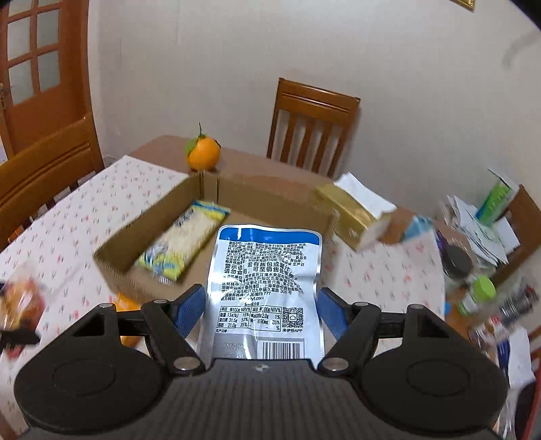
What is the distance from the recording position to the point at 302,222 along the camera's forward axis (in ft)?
1.366

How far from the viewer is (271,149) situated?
3.973 ft

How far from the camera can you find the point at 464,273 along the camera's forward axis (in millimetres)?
322

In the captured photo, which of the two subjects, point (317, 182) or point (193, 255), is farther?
point (317, 182)

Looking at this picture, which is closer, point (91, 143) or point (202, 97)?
point (91, 143)

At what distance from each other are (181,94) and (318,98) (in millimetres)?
823

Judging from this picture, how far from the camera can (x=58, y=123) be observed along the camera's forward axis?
1.336m

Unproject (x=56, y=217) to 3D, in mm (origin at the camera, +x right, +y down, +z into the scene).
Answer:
(-425, -30, 394)

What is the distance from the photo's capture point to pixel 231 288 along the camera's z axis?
139 mm

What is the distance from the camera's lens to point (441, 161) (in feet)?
3.233

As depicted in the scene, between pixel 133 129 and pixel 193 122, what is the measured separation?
583mm

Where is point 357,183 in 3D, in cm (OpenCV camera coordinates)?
(19.8, -10.0, 49.2)

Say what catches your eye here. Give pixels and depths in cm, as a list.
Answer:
- box (111, 257): 28.9 cm
- silver-and-blue pouch (267, 270): 14.5 cm

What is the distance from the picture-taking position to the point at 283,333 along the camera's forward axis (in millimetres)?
125

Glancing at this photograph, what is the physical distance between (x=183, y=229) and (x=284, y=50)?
105.9cm

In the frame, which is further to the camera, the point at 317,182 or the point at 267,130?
the point at 267,130

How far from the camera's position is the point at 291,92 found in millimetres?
1024

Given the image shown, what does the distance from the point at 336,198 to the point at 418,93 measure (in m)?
0.903
